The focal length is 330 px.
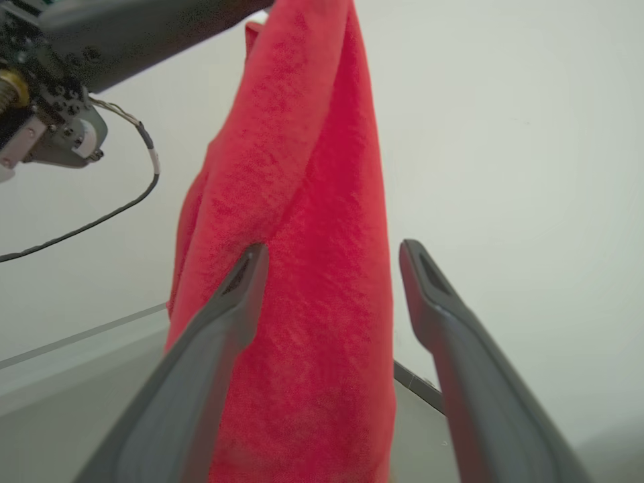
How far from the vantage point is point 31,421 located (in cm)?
58.9

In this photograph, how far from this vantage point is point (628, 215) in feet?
1.406

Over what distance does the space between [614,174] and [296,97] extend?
0.510 m

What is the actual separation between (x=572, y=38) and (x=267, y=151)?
1.735 ft

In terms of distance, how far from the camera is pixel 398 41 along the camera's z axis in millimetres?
576

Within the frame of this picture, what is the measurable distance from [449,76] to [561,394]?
1.762 ft

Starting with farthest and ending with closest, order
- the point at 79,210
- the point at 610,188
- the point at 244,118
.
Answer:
the point at 79,210
the point at 610,188
the point at 244,118

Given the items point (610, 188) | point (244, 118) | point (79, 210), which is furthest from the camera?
point (79, 210)

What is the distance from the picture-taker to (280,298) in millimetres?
117

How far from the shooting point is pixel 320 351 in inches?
4.57

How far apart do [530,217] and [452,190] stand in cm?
12.4

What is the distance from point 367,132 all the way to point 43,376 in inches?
34.06

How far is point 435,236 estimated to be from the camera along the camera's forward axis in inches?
23.92

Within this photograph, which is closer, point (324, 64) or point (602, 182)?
point (324, 64)

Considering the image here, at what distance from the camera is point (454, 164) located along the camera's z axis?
1.843ft

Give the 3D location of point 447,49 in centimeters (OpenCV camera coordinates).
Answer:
(20.0, -30.8, 52.9)

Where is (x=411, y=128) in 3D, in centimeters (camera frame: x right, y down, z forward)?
(15.9, -20.2, 59.6)

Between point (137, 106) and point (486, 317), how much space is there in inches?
27.78

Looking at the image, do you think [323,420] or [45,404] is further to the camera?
[45,404]

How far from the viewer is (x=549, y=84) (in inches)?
17.91

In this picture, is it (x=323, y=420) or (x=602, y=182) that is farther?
(x=602, y=182)

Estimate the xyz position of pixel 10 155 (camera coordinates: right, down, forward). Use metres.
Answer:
(-0.123, -0.034, 0.123)

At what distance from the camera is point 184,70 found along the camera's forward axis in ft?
1.941
